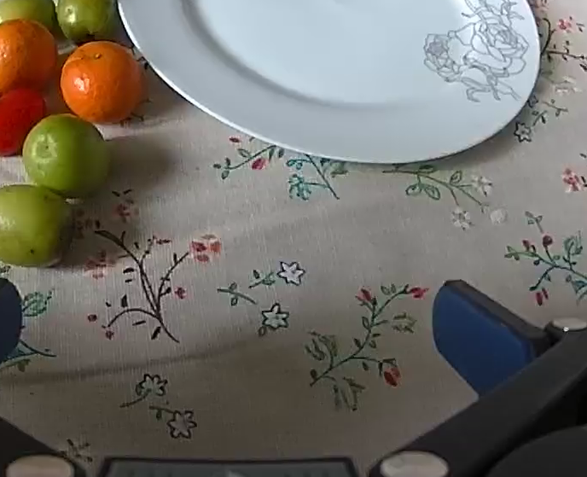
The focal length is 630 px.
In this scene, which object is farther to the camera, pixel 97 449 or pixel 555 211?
pixel 555 211

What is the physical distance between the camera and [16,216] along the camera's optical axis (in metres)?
0.186

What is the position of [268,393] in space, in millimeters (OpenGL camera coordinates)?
(-7, -49, -196)

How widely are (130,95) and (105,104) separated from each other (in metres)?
0.010

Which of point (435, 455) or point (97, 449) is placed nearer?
point (435, 455)

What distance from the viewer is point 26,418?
0.581 feet

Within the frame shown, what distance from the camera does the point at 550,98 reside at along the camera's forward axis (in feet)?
0.919

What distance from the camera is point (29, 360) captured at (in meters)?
0.187

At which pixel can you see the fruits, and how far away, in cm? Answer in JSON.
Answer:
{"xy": [18, 92], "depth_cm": 21.9}

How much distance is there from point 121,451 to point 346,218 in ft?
0.376

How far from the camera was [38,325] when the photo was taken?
0.635 feet

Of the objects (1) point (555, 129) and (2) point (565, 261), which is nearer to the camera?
(2) point (565, 261)

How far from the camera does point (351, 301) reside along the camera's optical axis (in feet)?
0.714

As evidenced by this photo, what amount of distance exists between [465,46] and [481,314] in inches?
8.03

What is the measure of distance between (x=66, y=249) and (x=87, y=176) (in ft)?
0.084

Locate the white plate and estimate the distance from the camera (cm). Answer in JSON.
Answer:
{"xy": [325, 15], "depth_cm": 28.4}

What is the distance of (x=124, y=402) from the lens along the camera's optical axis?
0.187 m

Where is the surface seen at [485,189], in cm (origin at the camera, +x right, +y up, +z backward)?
(7.8, 1.8, -25.2)

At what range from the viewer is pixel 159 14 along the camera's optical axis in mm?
255
